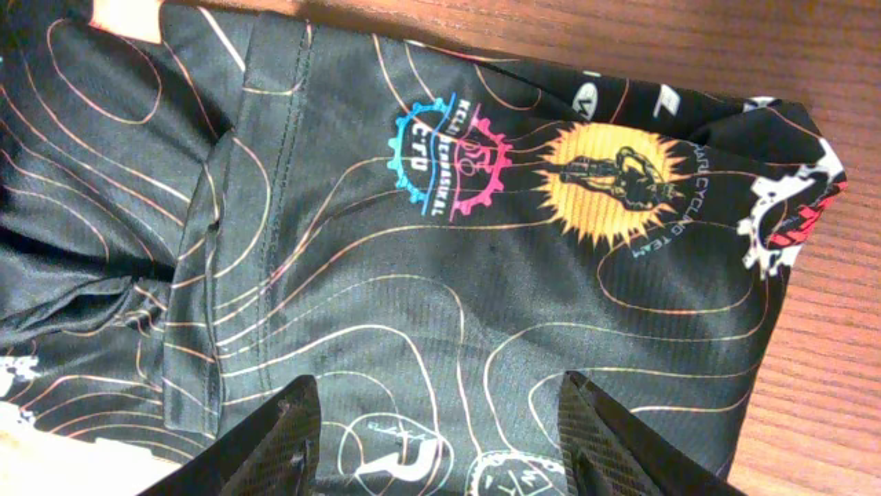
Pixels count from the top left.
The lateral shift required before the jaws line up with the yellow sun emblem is 4.8 centimeters right.
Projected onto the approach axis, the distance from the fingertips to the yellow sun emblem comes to 4.9 centimeters.
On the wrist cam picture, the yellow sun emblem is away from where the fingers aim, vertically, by 3.8 centimeters up.
